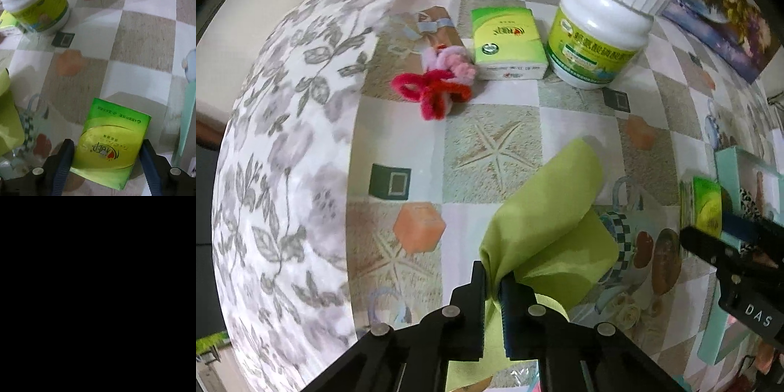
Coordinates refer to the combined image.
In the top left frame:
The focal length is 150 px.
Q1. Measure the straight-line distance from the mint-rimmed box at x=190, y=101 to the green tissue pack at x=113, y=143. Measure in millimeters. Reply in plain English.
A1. The vector from the mint-rimmed box at x=190, y=101 to the green tissue pack at x=113, y=143 has a length of 66 millimeters.

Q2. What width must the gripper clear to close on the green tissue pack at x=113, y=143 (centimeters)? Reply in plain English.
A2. From the image, the width of the green tissue pack at x=113, y=143 is estimated at 4.3 centimeters.

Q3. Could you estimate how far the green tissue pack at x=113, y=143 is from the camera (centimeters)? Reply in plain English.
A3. The distance from the camera to the green tissue pack at x=113, y=143 is 10.3 centimeters.

